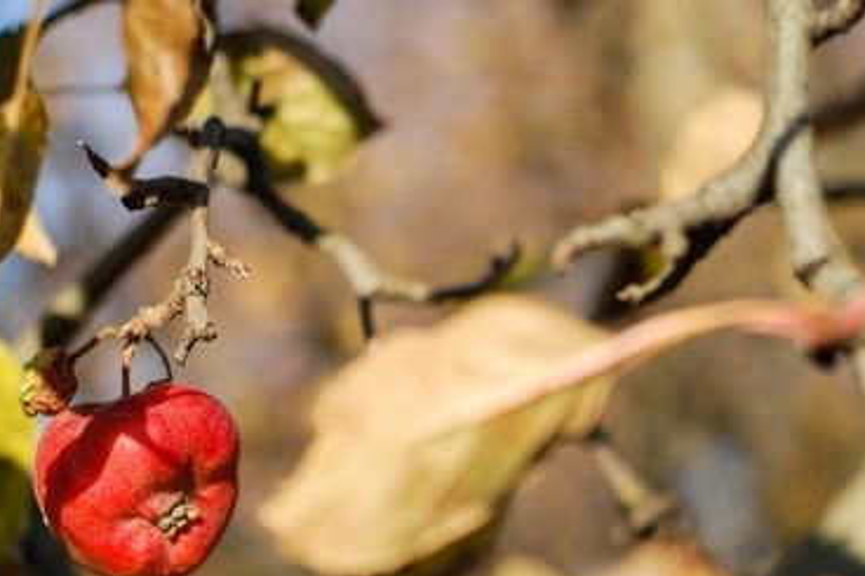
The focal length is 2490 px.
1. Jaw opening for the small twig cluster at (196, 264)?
2.4 cm
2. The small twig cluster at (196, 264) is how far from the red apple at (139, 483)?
5.0 cm
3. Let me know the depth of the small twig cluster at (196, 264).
30.8 cm
